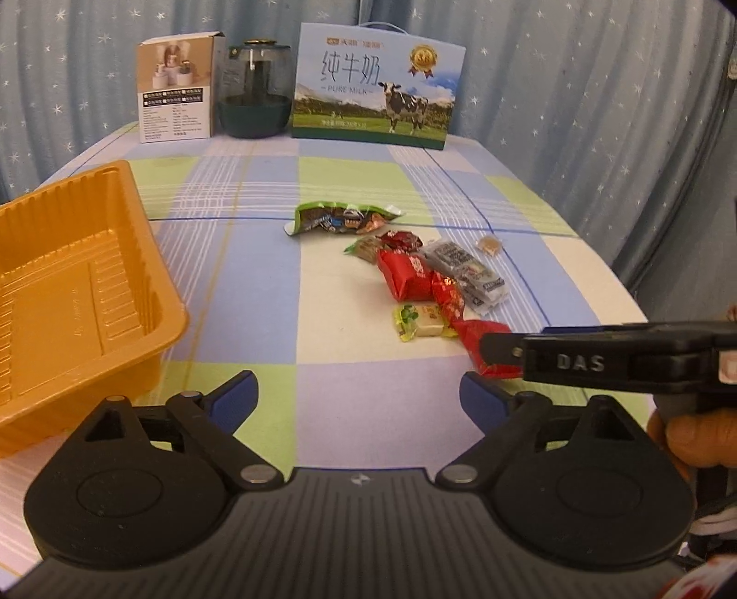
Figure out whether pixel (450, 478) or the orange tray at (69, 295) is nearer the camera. Pixel (450, 478).
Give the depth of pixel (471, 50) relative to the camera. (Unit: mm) 609 mm.
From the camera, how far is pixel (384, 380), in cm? 21.9 cm.
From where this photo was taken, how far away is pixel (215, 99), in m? 0.478 m.
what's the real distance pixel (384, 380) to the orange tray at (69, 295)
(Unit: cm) 27.2 cm.
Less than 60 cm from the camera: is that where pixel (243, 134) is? Yes.
